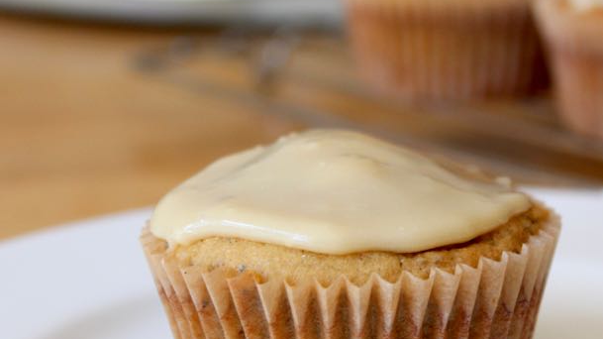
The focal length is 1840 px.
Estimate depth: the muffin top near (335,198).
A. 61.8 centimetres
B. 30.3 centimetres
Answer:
B
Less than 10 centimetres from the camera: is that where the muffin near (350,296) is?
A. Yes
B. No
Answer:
B
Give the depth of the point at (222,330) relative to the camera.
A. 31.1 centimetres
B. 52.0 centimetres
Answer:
A
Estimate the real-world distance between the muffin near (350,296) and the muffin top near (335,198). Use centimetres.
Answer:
1.6 centimetres
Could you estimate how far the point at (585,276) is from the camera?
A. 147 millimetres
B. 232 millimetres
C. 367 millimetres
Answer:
C
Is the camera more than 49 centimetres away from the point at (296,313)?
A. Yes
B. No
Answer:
B
